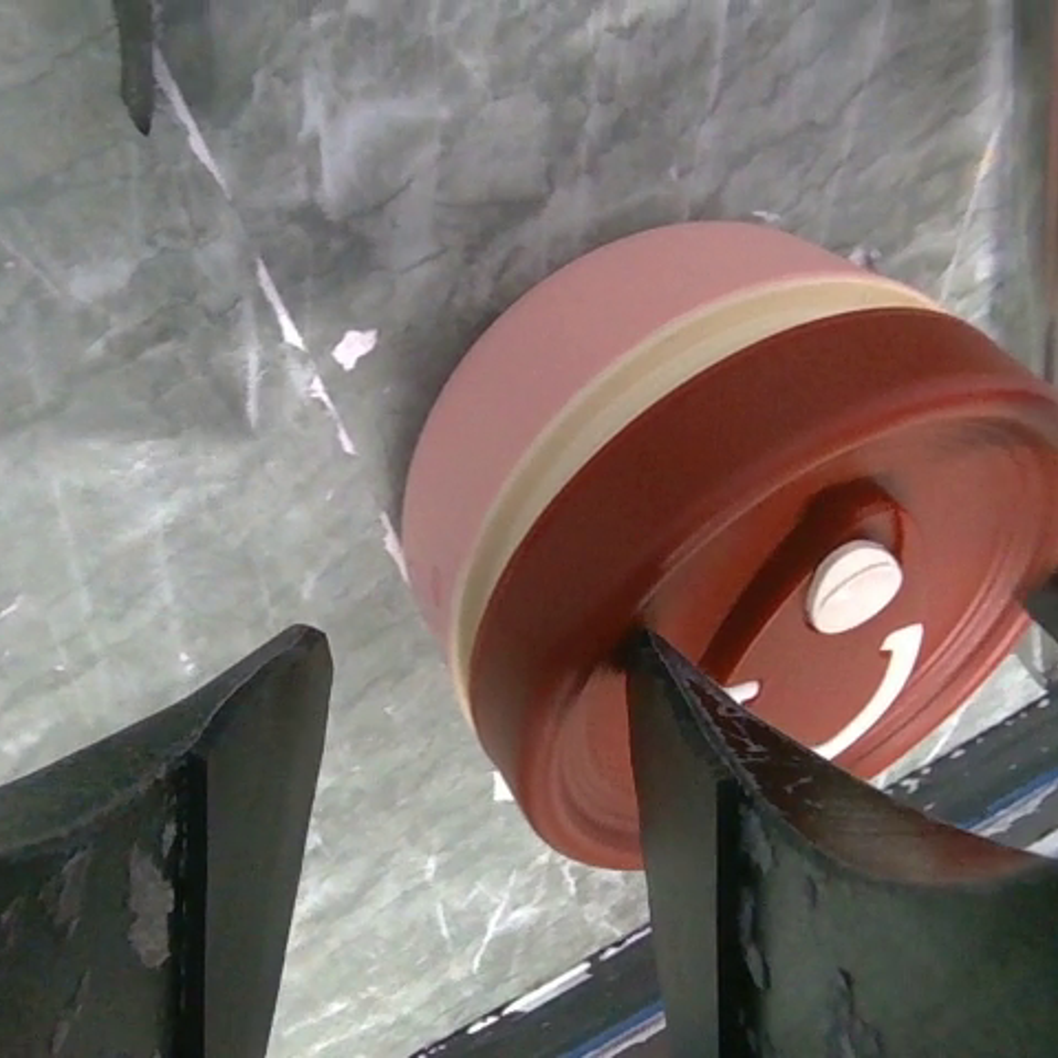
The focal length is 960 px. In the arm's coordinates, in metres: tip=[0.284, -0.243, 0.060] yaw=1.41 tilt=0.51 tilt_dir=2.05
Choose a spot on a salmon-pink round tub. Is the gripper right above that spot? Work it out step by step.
Salmon-pink round tub: pixel (552, 375)
Going straight down, the gripper lands at: (474, 646)
Gap right in the picture ≈ 0.021 m
Gap up in the picture ≈ 0.035 m
Picture right, in the arm's axes = (cos(yaw), sin(yaw)) = (cos(1.41), sin(1.41)) = (0.160, 0.987)
Picture up, in the arm's axes = (-sin(yaw), cos(yaw)) = (-0.987, 0.160)
Move = gap right × picture right + gap up × picture up = 0.021 × (0.160, 0.987) + 0.035 × (-0.987, 0.160) = (-0.031, 0.026) m
Target = tip + move = (0.284, -0.243) + (-0.031, 0.026) = (0.253, -0.217) m
Length of the move = √((-0.031)² + 0.026²) = 0.040 m
Lined up (within 0.02 m)? 0.040 ≥ 0.02, so no
